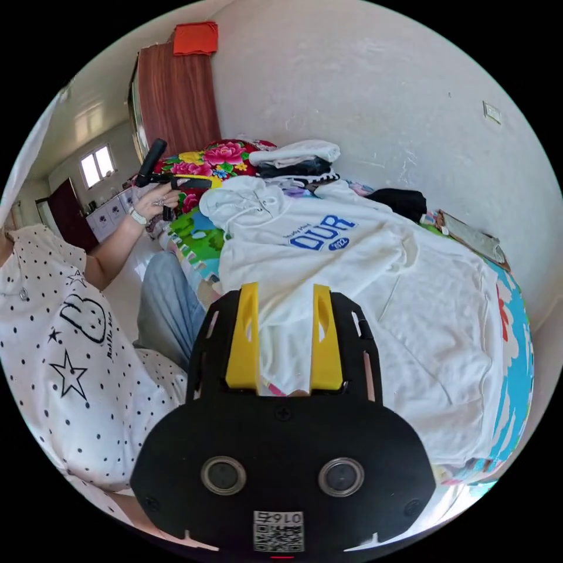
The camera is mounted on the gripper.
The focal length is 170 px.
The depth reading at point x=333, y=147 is 0.599 m.
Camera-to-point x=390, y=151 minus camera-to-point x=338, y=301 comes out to 0.499 m.
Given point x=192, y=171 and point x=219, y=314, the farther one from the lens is point x=192, y=171.
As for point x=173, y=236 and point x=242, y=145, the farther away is point x=242, y=145.
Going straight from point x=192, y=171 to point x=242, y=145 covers 0.399 m.
